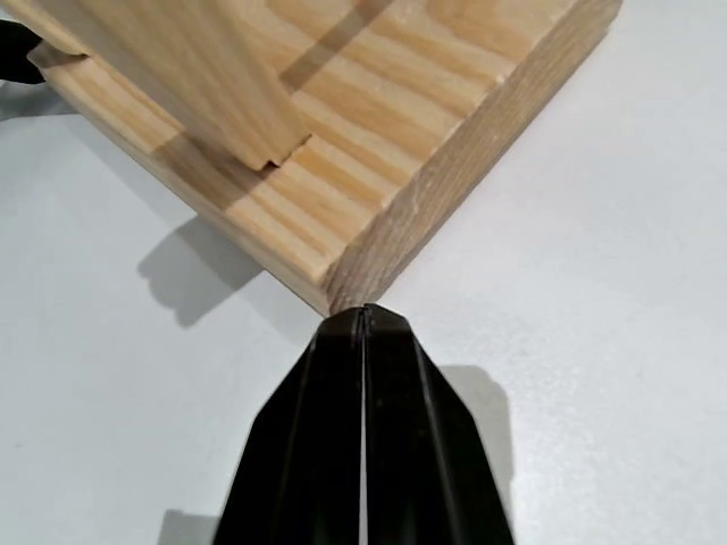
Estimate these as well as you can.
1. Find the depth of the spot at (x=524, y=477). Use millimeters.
81 mm
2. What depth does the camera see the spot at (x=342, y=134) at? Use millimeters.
93 mm
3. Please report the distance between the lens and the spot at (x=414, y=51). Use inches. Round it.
4 in
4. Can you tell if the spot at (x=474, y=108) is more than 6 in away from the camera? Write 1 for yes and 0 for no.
0
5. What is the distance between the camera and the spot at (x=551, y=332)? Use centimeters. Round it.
9 cm
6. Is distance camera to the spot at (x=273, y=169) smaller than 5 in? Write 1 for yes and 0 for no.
1
